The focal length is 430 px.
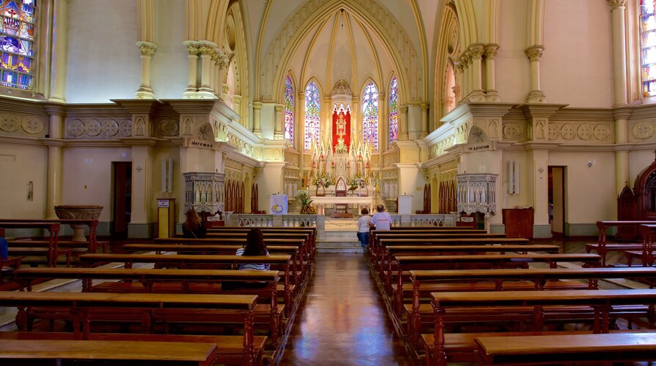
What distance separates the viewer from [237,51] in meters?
21.3

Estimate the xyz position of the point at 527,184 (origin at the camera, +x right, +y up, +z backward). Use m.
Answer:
(7.02, -0.05, -14.85)

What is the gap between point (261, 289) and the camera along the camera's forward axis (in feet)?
16.3

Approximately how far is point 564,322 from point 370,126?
2458 centimetres

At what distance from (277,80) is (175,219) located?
38.3 feet

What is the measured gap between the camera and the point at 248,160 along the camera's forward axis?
20618 millimetres

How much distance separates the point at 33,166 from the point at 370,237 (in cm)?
1179

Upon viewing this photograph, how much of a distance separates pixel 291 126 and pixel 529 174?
54.2ft

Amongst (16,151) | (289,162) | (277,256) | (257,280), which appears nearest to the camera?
(257,280)

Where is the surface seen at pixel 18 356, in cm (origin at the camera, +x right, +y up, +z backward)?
(-169, -95, -245)

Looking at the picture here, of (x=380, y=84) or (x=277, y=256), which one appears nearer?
(x=277, y=256)

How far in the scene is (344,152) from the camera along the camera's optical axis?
89.1ft

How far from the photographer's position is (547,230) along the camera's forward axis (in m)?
14.6

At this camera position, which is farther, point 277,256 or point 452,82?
point 452,82

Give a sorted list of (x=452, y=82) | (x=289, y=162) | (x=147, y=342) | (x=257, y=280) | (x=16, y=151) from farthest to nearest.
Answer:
(x=289, y=162)
(x=452, y=82)
(x=16, y=151)
(x=257, y=280)
(x=147, y=342)

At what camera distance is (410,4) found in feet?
70.5

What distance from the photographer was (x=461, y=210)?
1432 centimetres

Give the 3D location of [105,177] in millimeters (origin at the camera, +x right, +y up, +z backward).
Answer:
(-7756, 189, -15360)

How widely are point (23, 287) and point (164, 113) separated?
406 inches

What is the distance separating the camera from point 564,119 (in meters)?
15.1

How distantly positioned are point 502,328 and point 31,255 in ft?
27.2

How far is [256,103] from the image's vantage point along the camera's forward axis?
23.3 metres

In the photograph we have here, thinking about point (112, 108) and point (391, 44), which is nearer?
point (112, 108)
